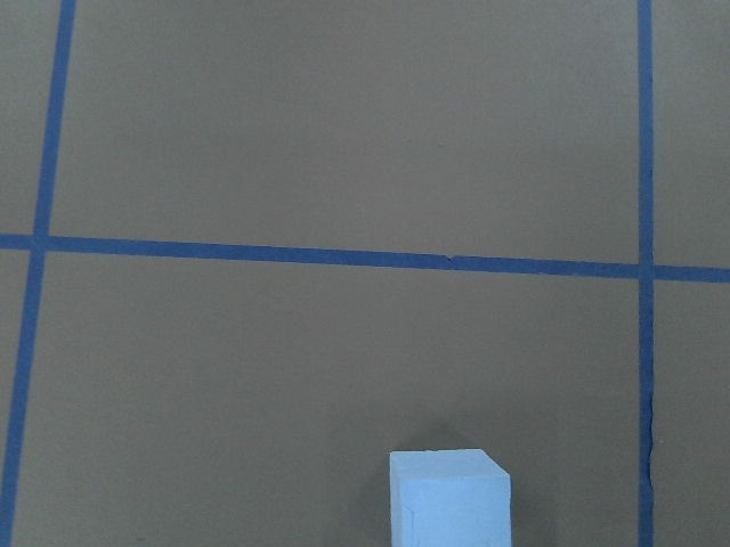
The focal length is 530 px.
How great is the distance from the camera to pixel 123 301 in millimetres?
356

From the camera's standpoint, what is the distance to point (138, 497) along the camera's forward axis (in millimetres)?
344

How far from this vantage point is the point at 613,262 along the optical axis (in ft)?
1.211

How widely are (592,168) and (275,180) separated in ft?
0.736

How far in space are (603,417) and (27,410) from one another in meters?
0.382

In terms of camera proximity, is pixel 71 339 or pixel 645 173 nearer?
pixel 71 339

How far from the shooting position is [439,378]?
1.168 feet

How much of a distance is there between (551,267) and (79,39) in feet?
1.213

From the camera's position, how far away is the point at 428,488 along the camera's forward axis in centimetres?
26.9

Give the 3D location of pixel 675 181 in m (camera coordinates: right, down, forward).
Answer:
(0.222, -0.067, 0.377)

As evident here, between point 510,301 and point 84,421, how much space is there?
29.5cm

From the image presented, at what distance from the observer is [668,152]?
0.379 metres

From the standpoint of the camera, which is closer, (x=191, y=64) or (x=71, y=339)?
(x=71, y=339)

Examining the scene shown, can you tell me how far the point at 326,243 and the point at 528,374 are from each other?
0.163 m

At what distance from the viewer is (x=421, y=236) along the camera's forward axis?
1.204 ft

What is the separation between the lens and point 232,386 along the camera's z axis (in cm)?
35.2

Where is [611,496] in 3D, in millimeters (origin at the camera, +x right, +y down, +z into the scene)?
(164, 146, 350)

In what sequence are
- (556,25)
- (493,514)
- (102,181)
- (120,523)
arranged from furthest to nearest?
(556,25), (102,181), (120,523), (493,514)

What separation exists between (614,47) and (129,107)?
13.84 inches

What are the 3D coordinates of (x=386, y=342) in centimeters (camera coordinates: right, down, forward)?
(1.4, 4.5, 35.8)

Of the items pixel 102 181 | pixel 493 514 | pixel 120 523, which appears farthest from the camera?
pixel 102 181

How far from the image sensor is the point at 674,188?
376mm
